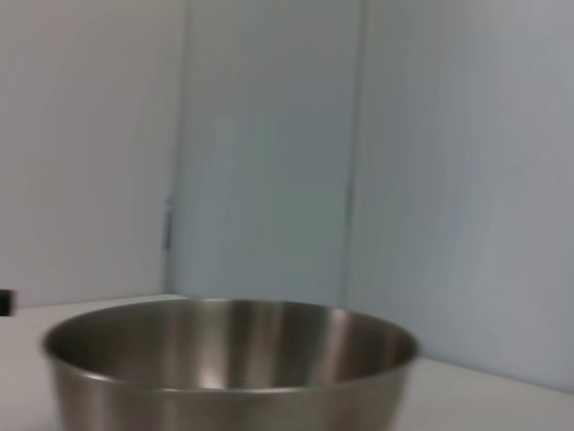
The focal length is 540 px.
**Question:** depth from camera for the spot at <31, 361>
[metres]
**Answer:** 0.559 metres

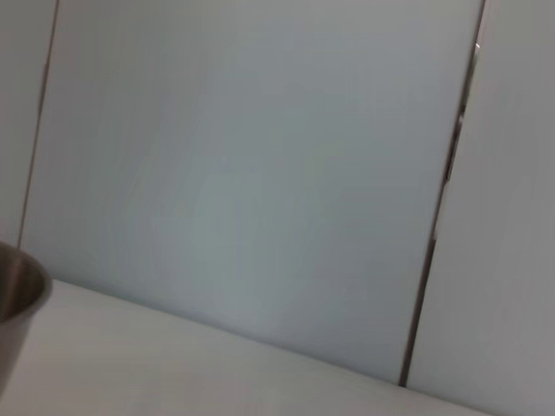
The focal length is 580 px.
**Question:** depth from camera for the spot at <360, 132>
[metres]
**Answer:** 0.477 metres

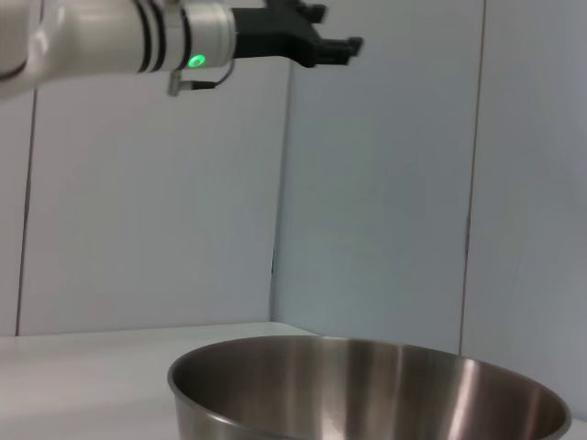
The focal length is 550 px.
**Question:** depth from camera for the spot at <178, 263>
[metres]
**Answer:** 0.893 metres

